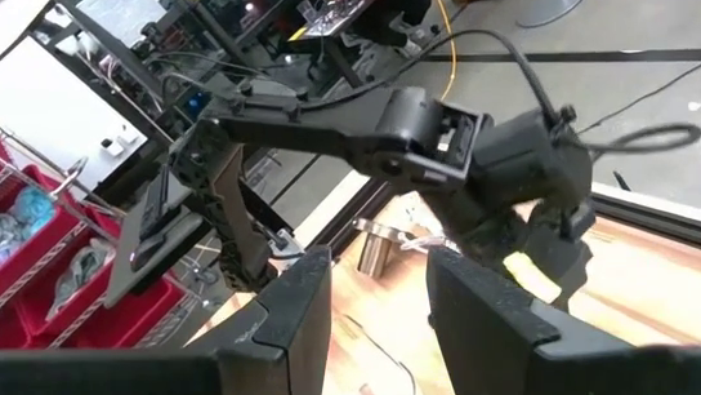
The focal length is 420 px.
Prompt: Can you tell how far the surface at <371, 234> is from the camera? I need it in feet. Roughly is fine.
Response: 2 ft

Prompt: how far apart the surface at <478, 91> and the surface at <674, 60>
I need it in feet. Roughly is fine.
Response: 3 ft

Prompt: How much distance lies between the surface at <80, 183> and the surface at <633, 72>, point to point? I need it in feet. Roughly is fine.
Response: 10 ft

Prompt: How far is the surface at <178, 283> from the surface at <371, 234>? I need it in feet. Roughly is fine.
Response: 7 ft

